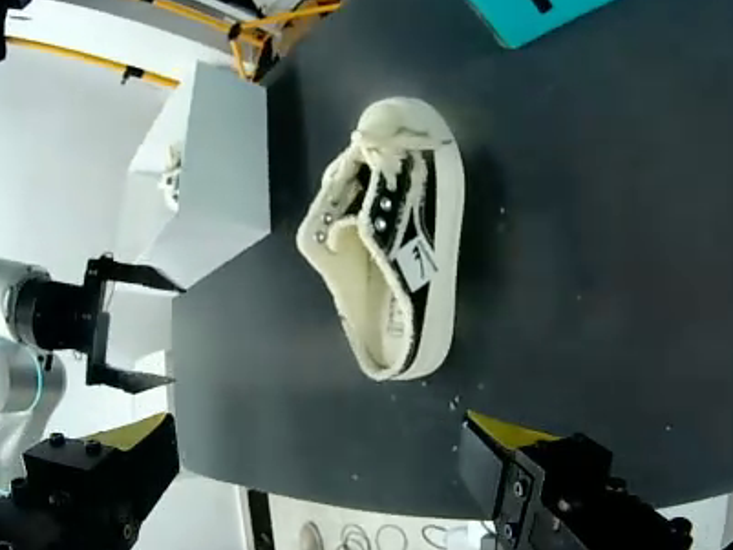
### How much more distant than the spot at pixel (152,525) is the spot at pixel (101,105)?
about 23.3 centimeters

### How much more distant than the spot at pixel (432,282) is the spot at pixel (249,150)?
about 23.9 centimeters

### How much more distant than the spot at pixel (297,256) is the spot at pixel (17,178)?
about 62.1 centimeters

